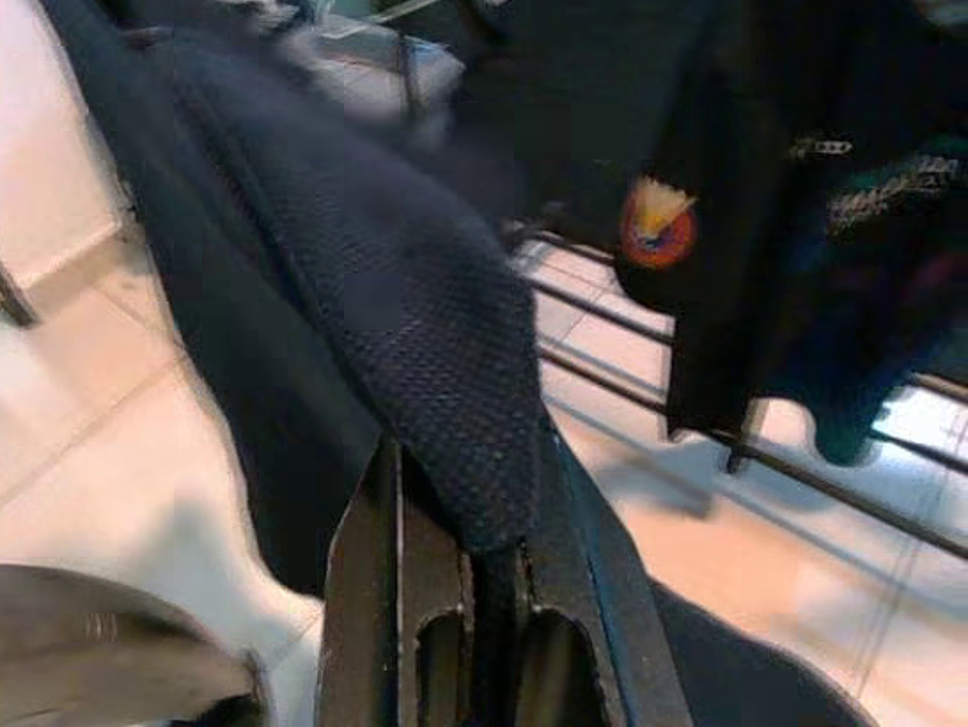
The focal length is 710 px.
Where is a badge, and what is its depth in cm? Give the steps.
Location: (658, 220)
Edges: (645, 267), (671, 188)
Size in the image = sqrt((671 - 645)^2 + (267 - 188)^2) = 83 px
Physical size: about 6.8 cm
Distance = focal length * physical size / size in the image = 710 * 6.8 / 83 = 58.2 cm
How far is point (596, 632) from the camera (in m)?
0.065
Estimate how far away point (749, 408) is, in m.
0.697
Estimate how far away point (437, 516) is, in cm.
7.2
